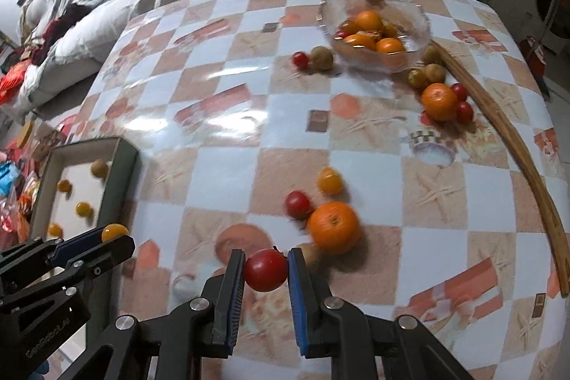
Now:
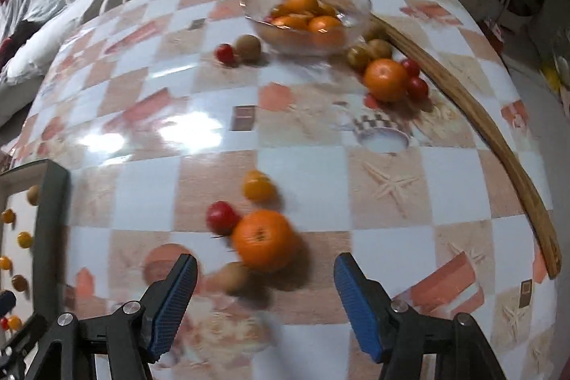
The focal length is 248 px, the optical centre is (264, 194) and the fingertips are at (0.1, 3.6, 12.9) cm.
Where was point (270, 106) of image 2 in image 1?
[341, 113]
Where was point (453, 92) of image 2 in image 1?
[494, 117]
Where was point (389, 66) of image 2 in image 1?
[443, 90]
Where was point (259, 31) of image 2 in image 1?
[333, 45]
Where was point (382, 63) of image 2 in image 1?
[437, 86]
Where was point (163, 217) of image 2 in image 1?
[240, 200]
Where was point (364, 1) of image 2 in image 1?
[423, 27]
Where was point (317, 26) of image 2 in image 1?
[384, 47]
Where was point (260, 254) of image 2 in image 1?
[332, 237]
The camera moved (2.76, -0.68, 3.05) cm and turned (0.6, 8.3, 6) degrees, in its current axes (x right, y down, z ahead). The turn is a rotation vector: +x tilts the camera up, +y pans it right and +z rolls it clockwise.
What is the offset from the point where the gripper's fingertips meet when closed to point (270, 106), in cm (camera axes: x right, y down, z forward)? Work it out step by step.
Same point in image 1: (341, 113)
Lens distortion: too large to triangulate
Depth by eye ~ 19.8 cm
Right of the camera ~ 0.5 cm
Down from the camera ~ -7.4 cm
Offset = (right, down, depth) - fingertips = (0.5, -7.4, 19.8) - (0.1, 3.6, 12.9) = (0.4, -11.0, 6.9) cm
Between the fingers? no
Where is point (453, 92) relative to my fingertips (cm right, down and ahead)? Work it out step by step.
Same point in image 1: (494, 117)
Lens distortion: too large to triangulate
Depth by eye ~ 16.5 cm
Right of the camera ~ 17.5 cm
Down from the camera ~ -9.4 cm
Offset = (right, down, depth) - fingertips = (17.5, -9.4, 16.5) - (0.1, 3.6, 12.9) = (17.4, -13.0, 3.6) cm
Between the fingers? no
